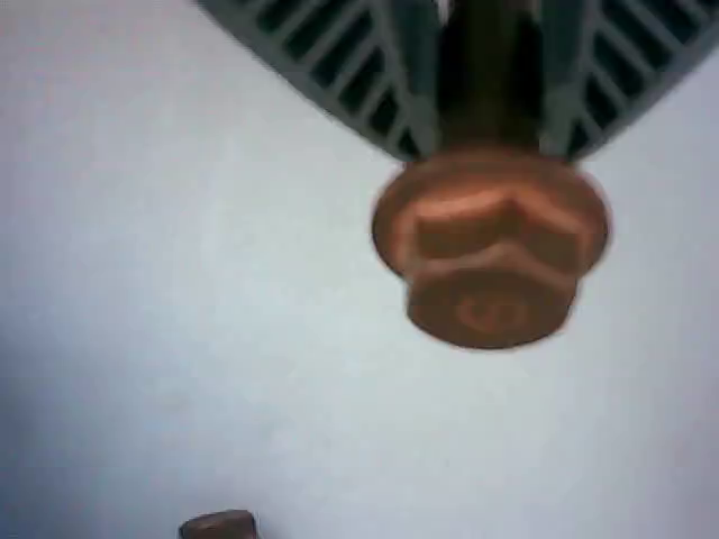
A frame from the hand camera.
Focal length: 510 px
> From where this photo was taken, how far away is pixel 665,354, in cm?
24.0
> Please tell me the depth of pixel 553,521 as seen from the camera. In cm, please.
25.4
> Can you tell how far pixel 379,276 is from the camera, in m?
0.257
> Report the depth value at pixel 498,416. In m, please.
0.254
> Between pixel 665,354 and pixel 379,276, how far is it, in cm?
14.0
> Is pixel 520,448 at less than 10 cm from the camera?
no
